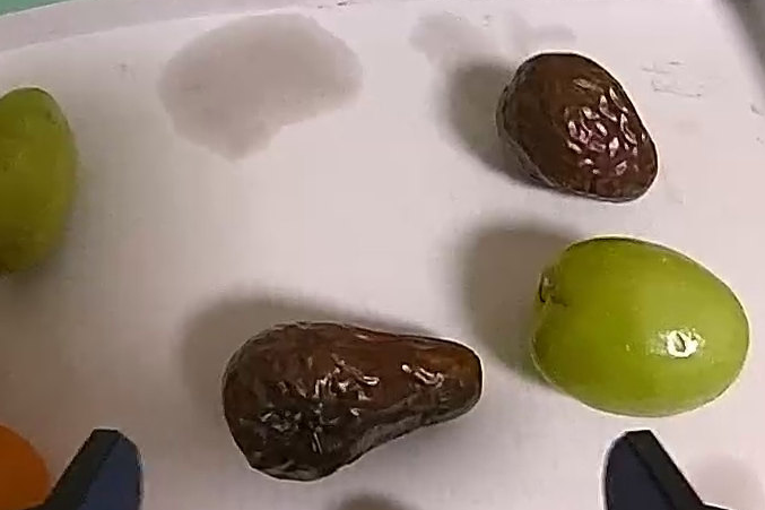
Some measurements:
Q1. Picture a shutter sliding up over the image from the bottom. Which gets covered first: the green mango-like fruit at (6, 180) or the dark avocado at (349, 400)?
[a] the green mango-like fruit
[b] the dark avocado
A1. b

Q2. If image x increased to the left instead, would the x of the green mango-like fruit at (6, 180) minus the x of the green round fruit at (640, 343) be positive or negative?
[a] negative
[b] positive
A2. b

Q3. Suppose someone exchanges the positions of the dark avocado at (349, 400) and the green mango-like fruit at (6, 180); where would the green mango-like fruit at (6, 180) sit relative to the dark avocado at (349, 400) in the photo, right or left?
[a] right
[b] left
A3. a

Q4. As the camera sees it, on which side, right or left, is the dark avocado at (349, 400) free to be touched without a sideways swipe also catching the green round fruit at (640, 343)?
[a] right
[b] left
A4. b

